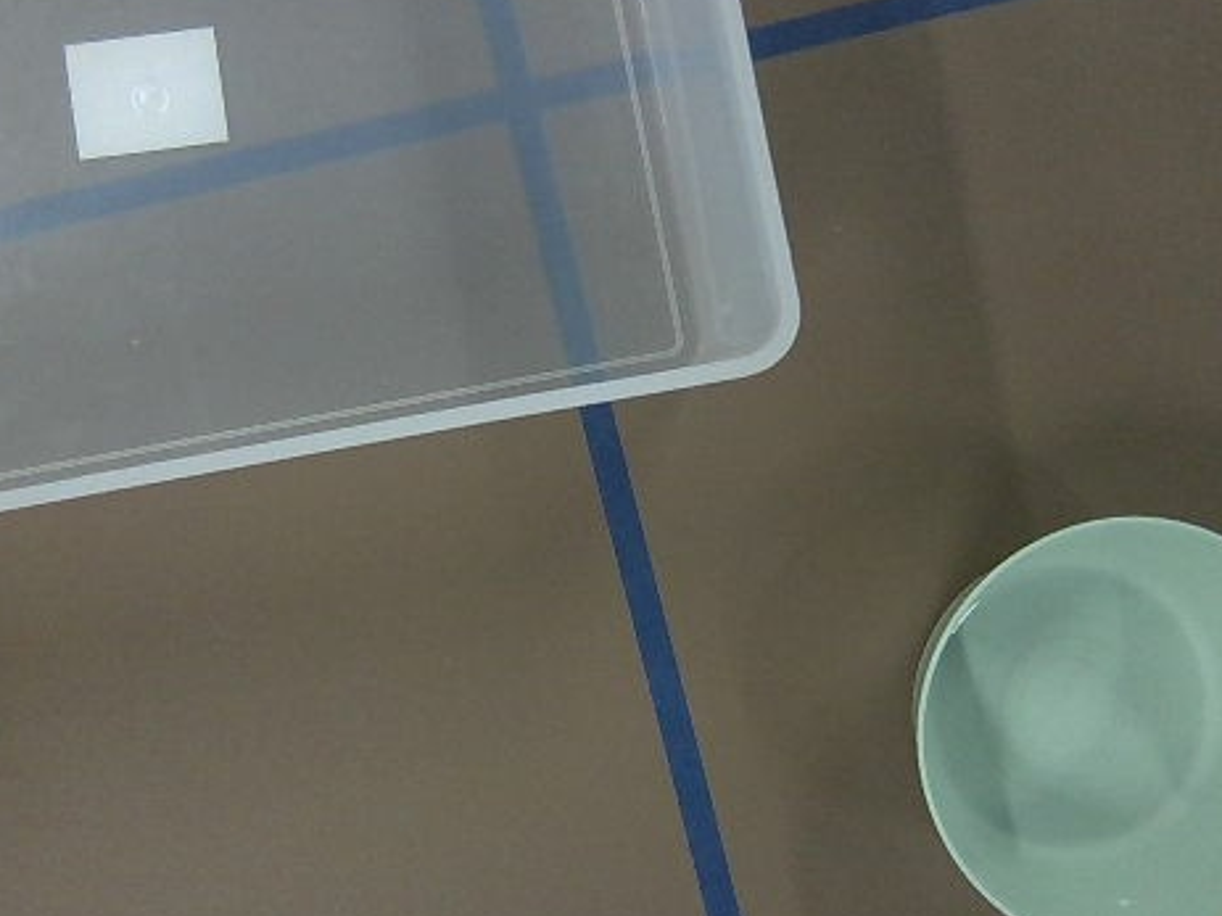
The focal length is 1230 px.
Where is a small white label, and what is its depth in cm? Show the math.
Pixel: (151, 93)
Endpoints: (72, 103), (221, 85)
Size in the image = √((221 − 72)² + (103 − 85)²) = 150 px
True size ≈ 4.5 cm
Depth = focal length × true size / size in the image = 1230 × 4.5 / 150 = 36.9 cm
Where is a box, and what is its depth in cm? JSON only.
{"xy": [748, 286], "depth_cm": 30.1}
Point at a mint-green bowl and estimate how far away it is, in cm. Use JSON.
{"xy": [1133, 735], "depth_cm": 38.0}
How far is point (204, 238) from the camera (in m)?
0.369
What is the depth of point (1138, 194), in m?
0.381
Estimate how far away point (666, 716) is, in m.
0.374
